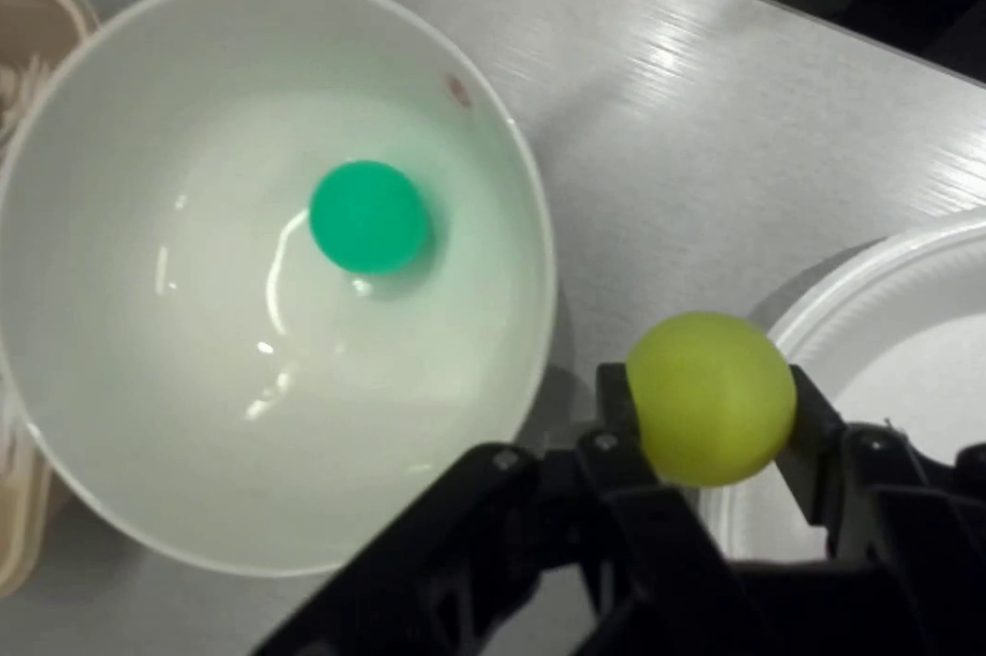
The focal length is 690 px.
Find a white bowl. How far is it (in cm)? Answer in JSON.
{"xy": [180, 451], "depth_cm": 23.9}
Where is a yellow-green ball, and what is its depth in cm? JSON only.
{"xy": [712, 395], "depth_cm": 14.8}
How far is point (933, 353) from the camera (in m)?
0.253
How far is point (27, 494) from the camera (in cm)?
24.5
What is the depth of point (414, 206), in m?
0.247
